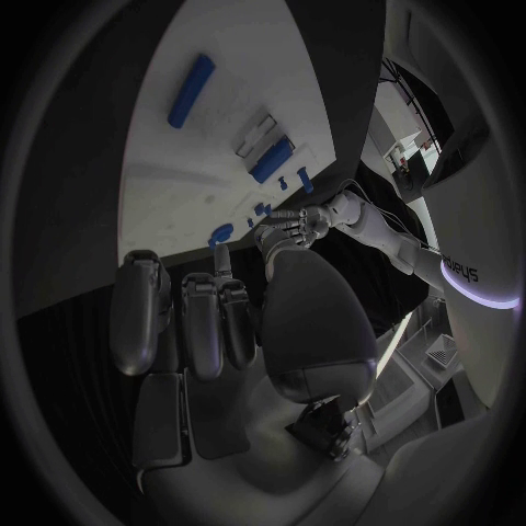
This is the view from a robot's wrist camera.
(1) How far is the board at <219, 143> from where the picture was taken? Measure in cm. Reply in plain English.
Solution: The board at <219, 143> is at a depth of 14.3cm.
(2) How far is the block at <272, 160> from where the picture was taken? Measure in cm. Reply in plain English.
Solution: The block at <272, 160> is at a depth of 17.7cm.
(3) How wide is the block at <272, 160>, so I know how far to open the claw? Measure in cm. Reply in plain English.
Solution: The real width of the block at <272, 160> is roughly 2.5cm.
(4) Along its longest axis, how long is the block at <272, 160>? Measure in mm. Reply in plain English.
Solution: Tip to tip, the block at <272, 160> measures about 61mm.
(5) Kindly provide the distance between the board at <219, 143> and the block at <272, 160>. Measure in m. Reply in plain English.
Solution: The distance from the board at <219, 143> to the block at <272, 160> is 0.071m.
